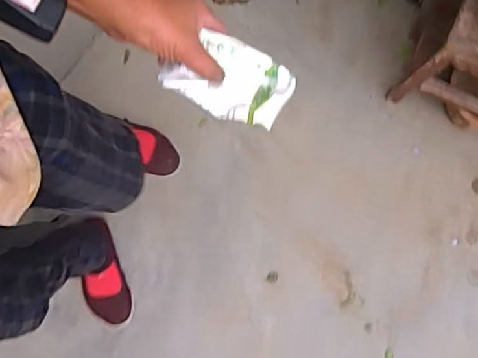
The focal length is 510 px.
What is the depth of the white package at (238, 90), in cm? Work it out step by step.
Edges: (162, 66), (270, 130)
Physical size ≈ 11.9 cm
Size in pixels = √((270 - 162)² + (130 - 66)²) = 126 px
Depth = focal length × physical size / size in pixels = 510 × 11.9 / 126 = 48.2 cm
